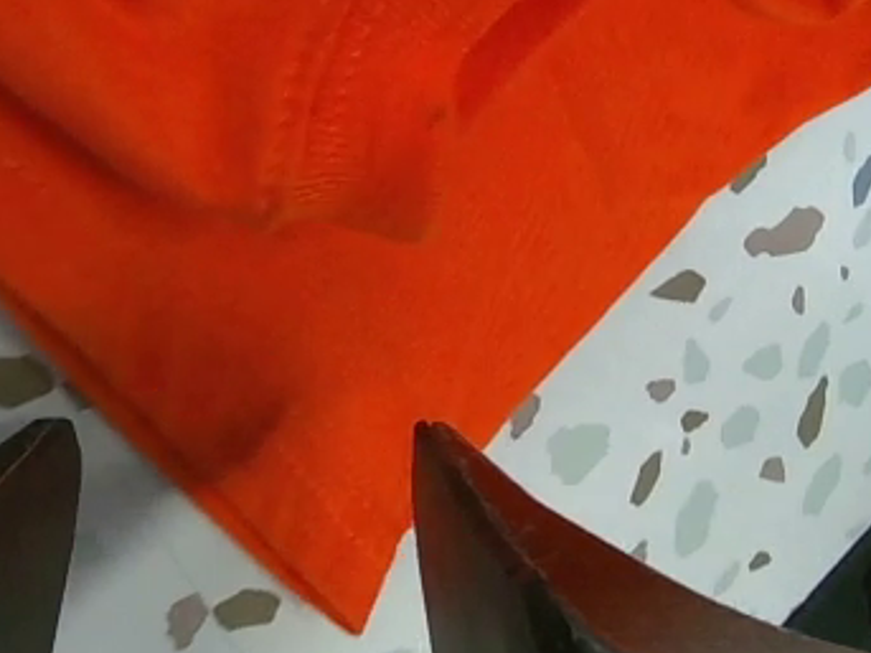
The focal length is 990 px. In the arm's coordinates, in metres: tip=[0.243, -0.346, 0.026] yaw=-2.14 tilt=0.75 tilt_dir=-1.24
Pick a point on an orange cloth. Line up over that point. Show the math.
Orange cloth: at (305, 16)
Where the gripper would land: (202, 410)
Gap right in the picture ≈ 0.001 m
Gap up in the picture ≈ 0.061 m
Picture right, in the arm's axes = (cos(yaw), sin(yaw)) = (cos(-2.14), sin(-2.14)) = (-0.539, -0.842)
Picture up, in the arm's axes = (-sin(yaw), cos(yaw)) = (0.842, -0.539)
Move = gap right * picture right + gap up * picture up = 0.001 * (-0.539, -0.842) + 0.061 * (0.842, -0.539) = (0.051, -0.034) m
Target = tip + move = (0.243, -0.346) + (0.051, -0.034) = (0.294, -0.380) m
Length of the move = sqrt(0.051^2 + (-0.034)^2) = 0.061 m
Already lined up (within 0.02 m)? 0.061 >= 0.02, so no
